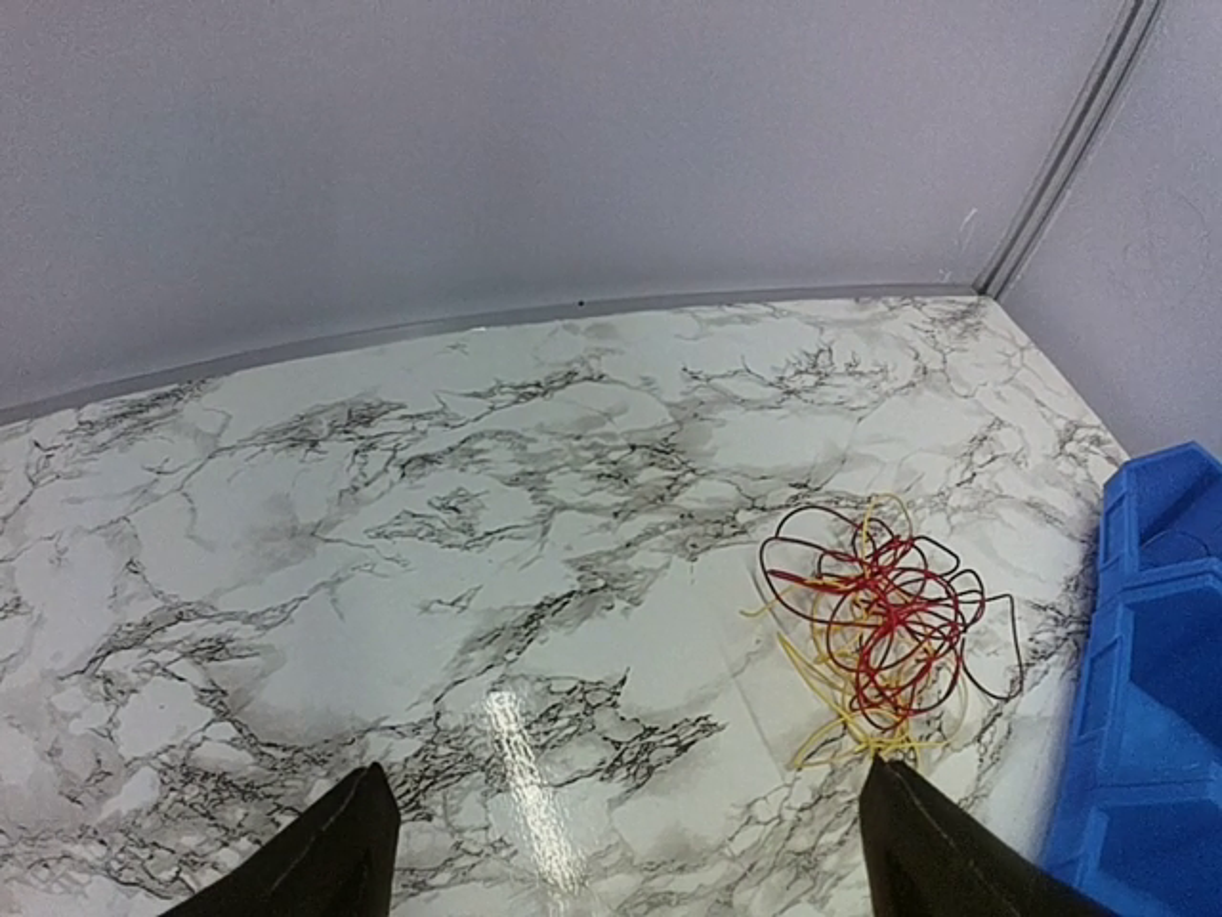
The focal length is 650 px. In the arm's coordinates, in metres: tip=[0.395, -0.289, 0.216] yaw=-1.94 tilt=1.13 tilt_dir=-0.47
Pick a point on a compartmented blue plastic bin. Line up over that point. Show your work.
Compartmented blue plastic bin: at (1135, 839)
Spot straight below the gripper: (542, 877)
Gap right in the picture ≈ 0.317 m
Gap up in the picture ≈ -0.025 m, after correcting for the viewing angle (in raw pixels, the point is above the landing spot)
Picture right, in the arm's axes = (cos(yaw), sin(yaw)) = (cos(-1.94), sin(-1.94)) = (-0.361, -0.933)
Picture up, in the arm's axes = (-sin(yaw), cos(yaw)) = (0.933, -0.361)
Move = gap right × picture right + gap up × picture up = 0.317 × (-0.361, -0.933) + (-0.025) × (0.933, -0.361) = (-0.138, -0.287) m
New position = tip + move = (0.395, -0.289) + (-0.138, -0.287) = (0.257, -0.576) m
Distance to move = √((-0.138)² + (-0.287)²) = 0.318 m
Lined up already (within 0.02 m)? 0.318 ≥ 0.02, so no
